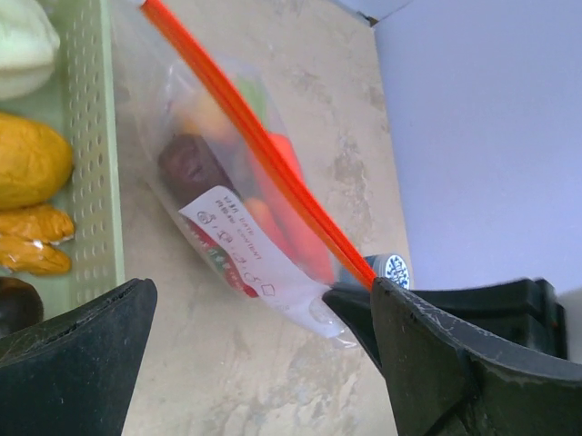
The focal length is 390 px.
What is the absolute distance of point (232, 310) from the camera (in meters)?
0.398

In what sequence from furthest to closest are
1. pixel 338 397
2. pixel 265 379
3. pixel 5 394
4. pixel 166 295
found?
pixel 338 397
pixel 265 379
pixel 166 295
pixel 5 394

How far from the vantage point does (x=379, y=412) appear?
1.765 ft

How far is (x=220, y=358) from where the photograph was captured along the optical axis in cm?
37.7

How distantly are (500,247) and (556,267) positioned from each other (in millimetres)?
78

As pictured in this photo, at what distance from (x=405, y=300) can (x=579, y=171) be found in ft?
1.900

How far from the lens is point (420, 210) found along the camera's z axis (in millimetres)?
706

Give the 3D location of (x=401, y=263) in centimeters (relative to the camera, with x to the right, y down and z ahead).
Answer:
(14.4, 6.0, 51.4)

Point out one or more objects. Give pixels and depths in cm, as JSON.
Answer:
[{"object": "bag", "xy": [231, 195], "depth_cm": 24.0}]

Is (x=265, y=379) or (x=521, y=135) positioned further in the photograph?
(x=521, y=135)

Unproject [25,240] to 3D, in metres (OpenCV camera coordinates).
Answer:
(-0.181, 0.015, 0.260)

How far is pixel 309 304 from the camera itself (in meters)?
0.275

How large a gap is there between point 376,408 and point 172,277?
35.3 centimetres

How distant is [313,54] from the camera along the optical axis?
588mm

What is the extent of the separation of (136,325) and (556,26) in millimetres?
704

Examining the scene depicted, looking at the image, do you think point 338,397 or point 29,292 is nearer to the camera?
point 29,292

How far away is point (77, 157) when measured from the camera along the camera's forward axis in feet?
0.928

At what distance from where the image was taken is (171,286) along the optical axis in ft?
1.166
